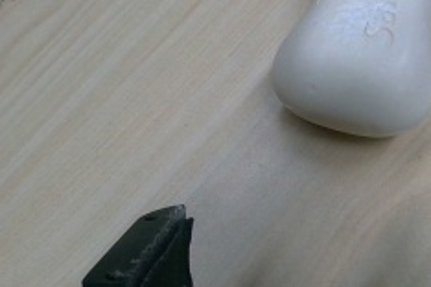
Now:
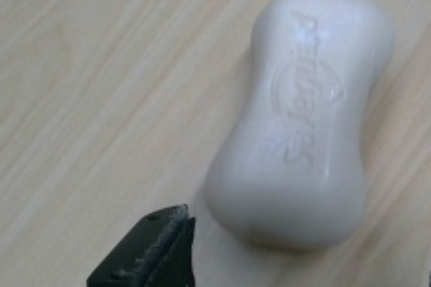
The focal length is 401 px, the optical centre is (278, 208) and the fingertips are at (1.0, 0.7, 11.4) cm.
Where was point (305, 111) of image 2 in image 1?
out of view
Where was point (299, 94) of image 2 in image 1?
out of view
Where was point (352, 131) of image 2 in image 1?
out of view
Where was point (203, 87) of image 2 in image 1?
out of view
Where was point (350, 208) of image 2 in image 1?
[423, 95]
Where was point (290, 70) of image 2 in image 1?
out of view
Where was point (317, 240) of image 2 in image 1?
[385, 125]
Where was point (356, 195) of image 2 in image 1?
[430, 81]
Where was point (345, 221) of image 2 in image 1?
[416, 108]
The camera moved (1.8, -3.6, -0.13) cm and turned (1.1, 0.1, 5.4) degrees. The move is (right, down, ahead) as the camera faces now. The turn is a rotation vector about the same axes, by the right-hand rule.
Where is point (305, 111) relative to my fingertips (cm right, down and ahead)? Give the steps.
Same point in image 1: out of view, so can't triangulate
Depth by eye ~ 12.2 cm
Right of the camera = (x - centre x) * depth / focal length = (305 - 278) * 12.2 / 401 = 0.8 cm
Down from the camera = (y - centre y) * depth / focal length = (111 - 208) * 12.2 / 401 = -3.0 cm
From the fingertips = (right, down, depth) - fingertips = (0.8, -3.0, 12.2) - (1.0, 0.7, 11.4) = (-0.2, -3.7, 0.8) cm
Between the fingers? no
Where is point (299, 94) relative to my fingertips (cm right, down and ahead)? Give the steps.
Same point in image 1: out of view, so can't triangulate
Depth by eye ~ 12.4 cm
Right of the camera = (x - centre x) * depth / focal length = (299 - 278) * 12.4 / 401 = 0.6 cm
Down from the camera = (y - centre y) * depth / focal length = (94 - 208) * 12.4 / 401 = -3.5 cm
From the fingertips = (right, down, depth) - fingertips = (0.6, -3.5, 12.4) - (1.0, 0.7, 11.4) = (-0.4, -4.2, 1.0) cm
Between the fingers? no
